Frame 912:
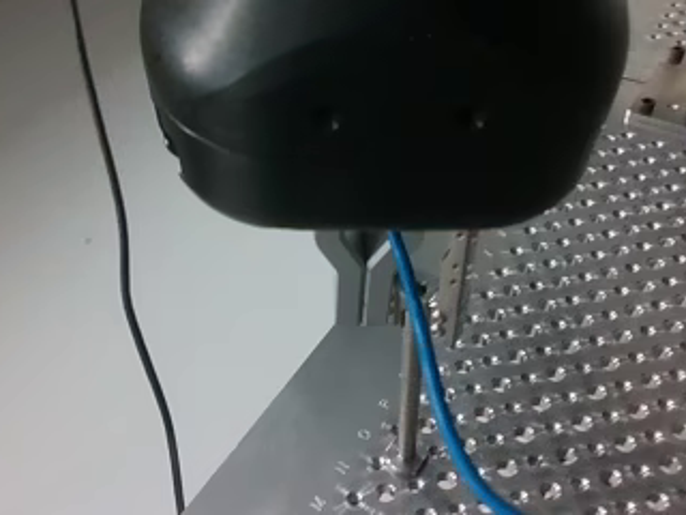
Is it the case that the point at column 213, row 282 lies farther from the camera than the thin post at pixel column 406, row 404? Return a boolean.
true
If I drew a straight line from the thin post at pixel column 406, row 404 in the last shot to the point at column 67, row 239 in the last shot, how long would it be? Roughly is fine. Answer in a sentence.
The real-world distance between the thin post at pixel column 406, row 404 in the last shot and the point at column 67, row 239 in the last shot is approximately 1.3 meters.
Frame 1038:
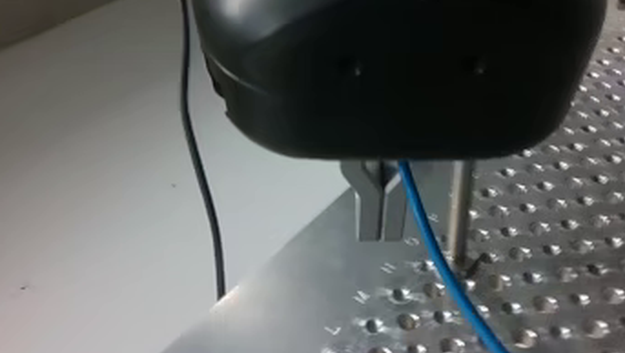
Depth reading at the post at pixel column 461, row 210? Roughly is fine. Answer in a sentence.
In camera coordinates, the post at pixel column 461, row 210 has a depth of 0.2 meters.
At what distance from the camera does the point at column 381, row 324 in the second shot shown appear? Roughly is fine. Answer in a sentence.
From where the picture was taken, the point at column 381, row 324 in the second shot shown is about 0.2 meters away.
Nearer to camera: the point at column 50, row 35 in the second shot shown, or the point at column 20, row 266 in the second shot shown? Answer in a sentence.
Comparing the point at column 50, row 35 in the second shot shown with the point at column 20, row 266 in the second shot shown, the nearer to the camera is the point at column 20, row 266 in the second shot shown.
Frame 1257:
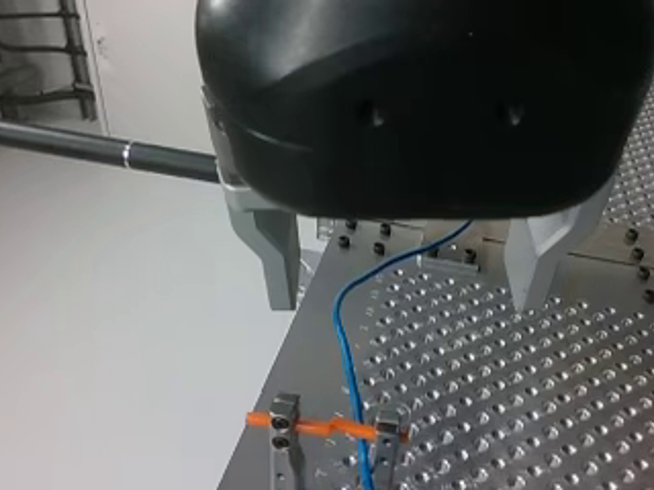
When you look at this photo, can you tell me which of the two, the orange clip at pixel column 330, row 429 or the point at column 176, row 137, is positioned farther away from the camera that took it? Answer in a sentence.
Measured from the camera, the farther of the orange clip at pixel column 330, row 429 and the point at column 176, row 137 is the point at column 176, row 137.
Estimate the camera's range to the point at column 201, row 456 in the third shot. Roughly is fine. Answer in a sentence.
The point at column 201, row 456 in the third shot has a depth from the camera of 1.2 meters.
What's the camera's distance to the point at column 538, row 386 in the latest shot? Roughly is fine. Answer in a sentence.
Looking through the camera, the point at column 538, row 386 in the latest shot is about 0.4 meters away.
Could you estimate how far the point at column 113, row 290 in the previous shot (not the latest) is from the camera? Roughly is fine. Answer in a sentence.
Measured from the camera, the point at column 113, row 290 in the previous shot (not the latest) is 1.2 meters away.
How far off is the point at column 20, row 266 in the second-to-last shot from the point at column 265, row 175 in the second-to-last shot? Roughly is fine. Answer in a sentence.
Between the point at column 265, row 175 in the second-to-last shot and the point at column 20, row 266 in the second-to-last shot, the distance is 0.6 meters.
